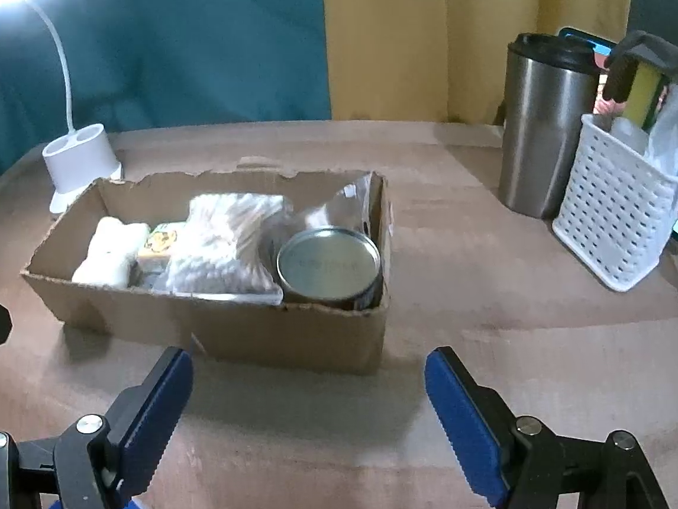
Looking at the metal-lidded jar seen at (331, 266), how wide is it?
A: 11.3 centimeters B: 8.0 centimeters C: 5.6 centimeters

C: 5.6 centimeters

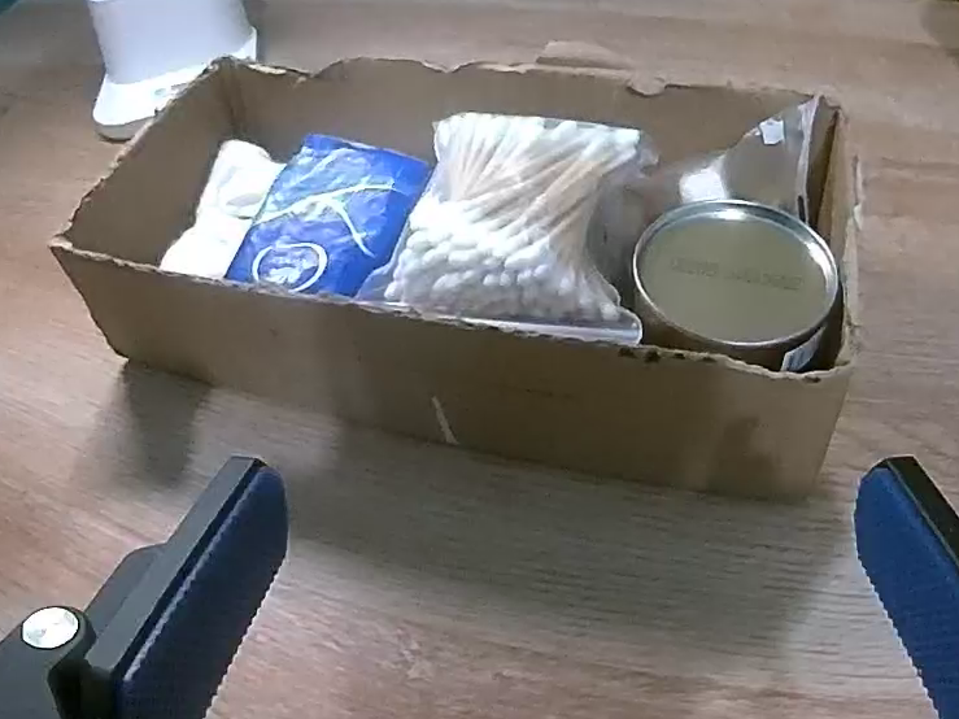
Looking at the metal lid seen at (736, 274), how wide is it?
A: 10.5 centimeters B: 2.8 centimeters C: 5.4 centimeters

C: 5.4 centimeters

